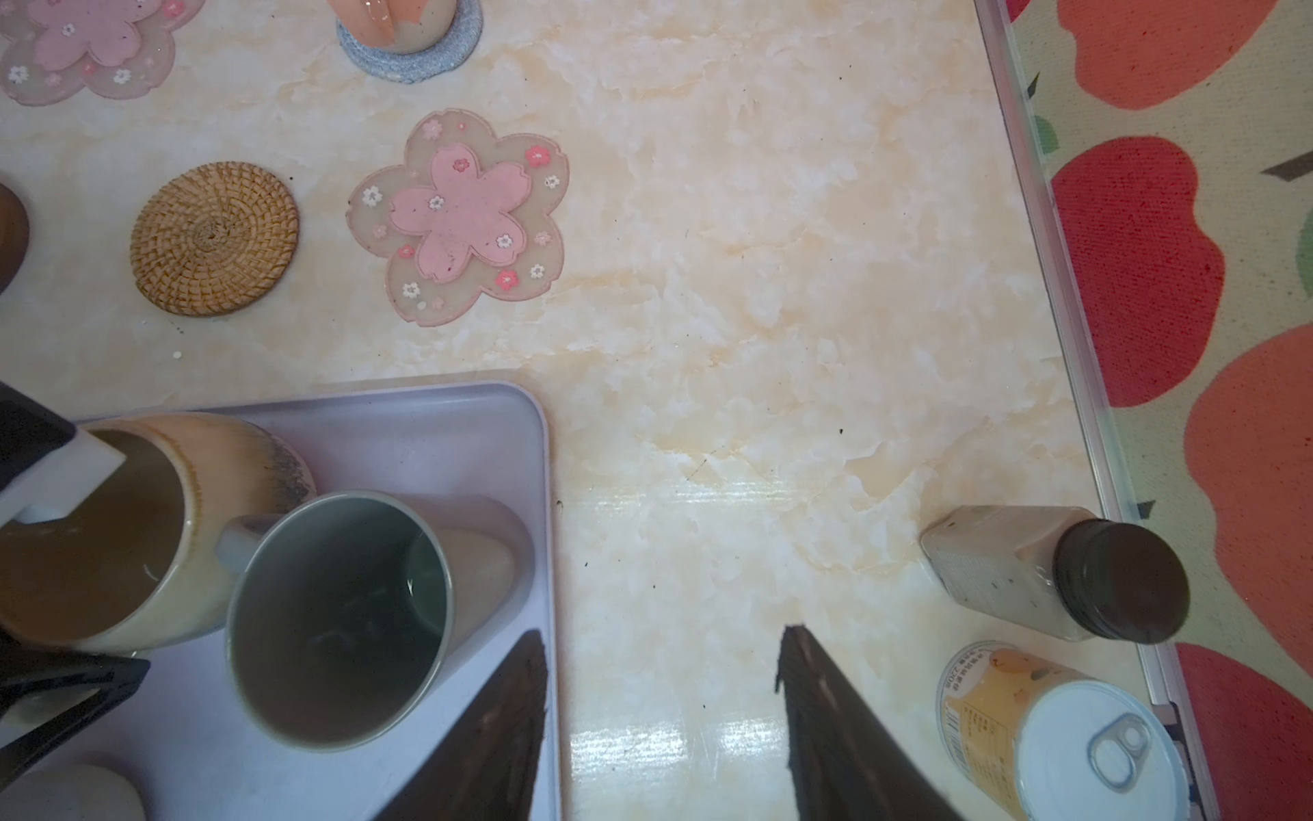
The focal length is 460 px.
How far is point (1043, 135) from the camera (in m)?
0.397
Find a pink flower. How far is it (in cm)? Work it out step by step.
Pixel: (462, 229)
Edge pixels: (434, 155), (498, 265)
Size in the image = √((498 − 434)² + (265 − 155)²) = 127 px
True size ≈ 9.4 cm
Depth = focal length × true size / size in the image = 460 × 9.4 / 127 = 34.0 cm
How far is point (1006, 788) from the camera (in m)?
0.213
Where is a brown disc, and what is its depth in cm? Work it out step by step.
Pixel: (216, 226)
Edge pixels: (131, 239), (297, 239)
Size in the image = 297 − 131 = 166 px
True size ≈ 11.0 cm
Depth = focal length × true size / size in the image = 460 × 11.0 / 166 = 30.5 cm
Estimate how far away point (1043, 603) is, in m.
0.198
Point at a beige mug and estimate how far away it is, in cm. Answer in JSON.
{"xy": [399, 27], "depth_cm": 31.5}
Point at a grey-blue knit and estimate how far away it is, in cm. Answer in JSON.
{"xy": [444, 55], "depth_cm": 34.5}
